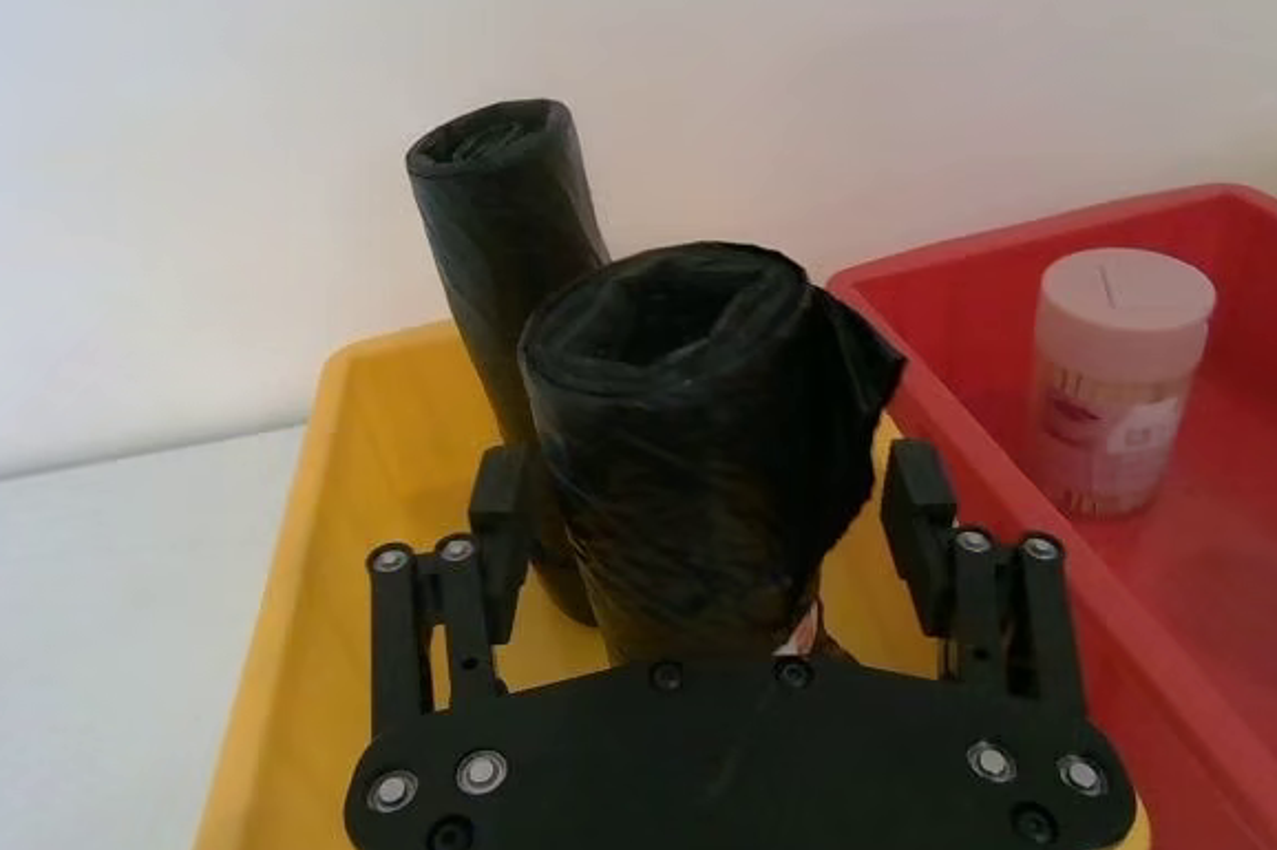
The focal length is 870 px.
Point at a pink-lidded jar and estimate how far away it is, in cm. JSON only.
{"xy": [1121, 314], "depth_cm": 26.6}
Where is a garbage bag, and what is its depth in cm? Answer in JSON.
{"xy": [710, 396], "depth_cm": 11.7}
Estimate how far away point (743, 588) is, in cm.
14.0
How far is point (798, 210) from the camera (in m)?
0.40
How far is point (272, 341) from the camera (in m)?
0.38
